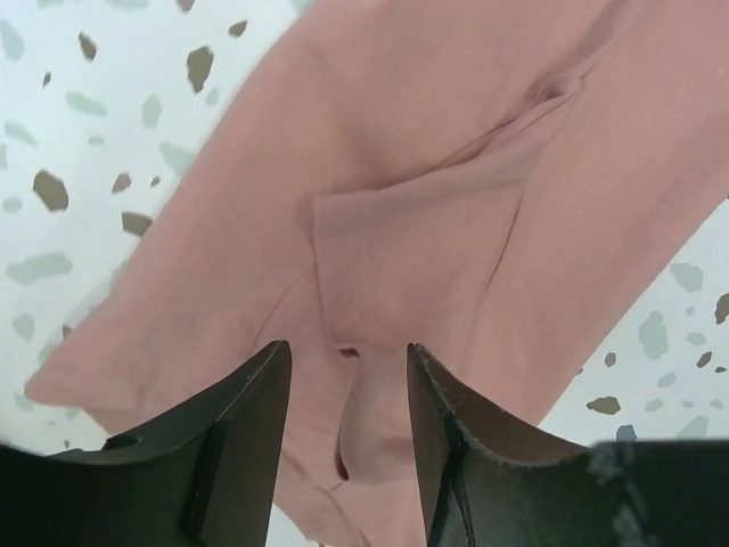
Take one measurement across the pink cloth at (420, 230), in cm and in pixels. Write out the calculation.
Physical span ≈ 21.1 cm
Endpoints: (237, 97), (590, 353)
Span in pixels = √((590 − 237)² + (353 − 97)²) = 436 px
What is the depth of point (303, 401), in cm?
23.5
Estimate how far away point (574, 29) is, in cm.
19.4
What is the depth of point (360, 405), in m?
0.222
